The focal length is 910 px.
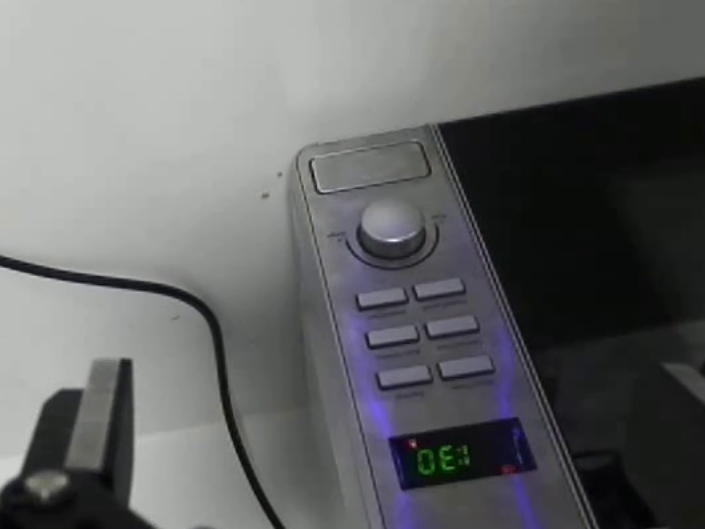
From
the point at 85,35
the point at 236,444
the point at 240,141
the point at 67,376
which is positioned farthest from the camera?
the point at 236,444

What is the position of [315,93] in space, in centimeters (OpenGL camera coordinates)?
(-2.1, 9.0, -48.8)

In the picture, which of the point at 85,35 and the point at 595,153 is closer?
the point at 85,35

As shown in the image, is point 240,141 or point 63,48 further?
point 240,141

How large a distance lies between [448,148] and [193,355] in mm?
254

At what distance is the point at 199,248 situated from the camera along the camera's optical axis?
0.560 meters

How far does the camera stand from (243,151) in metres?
0.506

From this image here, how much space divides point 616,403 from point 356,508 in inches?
4.53

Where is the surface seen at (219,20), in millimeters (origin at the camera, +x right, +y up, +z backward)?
(-65, 118, -440)

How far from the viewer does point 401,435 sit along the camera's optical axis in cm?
38.7

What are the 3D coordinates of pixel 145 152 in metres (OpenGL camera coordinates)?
(-0.114, 0.062, -0.493)

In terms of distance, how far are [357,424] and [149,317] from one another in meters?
0.253

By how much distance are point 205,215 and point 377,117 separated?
0.116 meters

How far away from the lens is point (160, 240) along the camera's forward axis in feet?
1.793

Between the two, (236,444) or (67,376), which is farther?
(236,444)

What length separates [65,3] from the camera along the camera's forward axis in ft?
1.352

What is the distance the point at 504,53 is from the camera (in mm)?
494

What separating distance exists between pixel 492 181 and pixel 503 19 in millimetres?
81

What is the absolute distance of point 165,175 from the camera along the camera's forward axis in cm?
50.8

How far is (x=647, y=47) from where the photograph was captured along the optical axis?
1.676 ft

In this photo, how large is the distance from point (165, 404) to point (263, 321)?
119 mm

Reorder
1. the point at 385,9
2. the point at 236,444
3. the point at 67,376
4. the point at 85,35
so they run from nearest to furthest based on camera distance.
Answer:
the point at 85,35, the point at 385,9, the point at 67,376, the point at 236,444

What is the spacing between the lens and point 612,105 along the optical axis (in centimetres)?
50.8
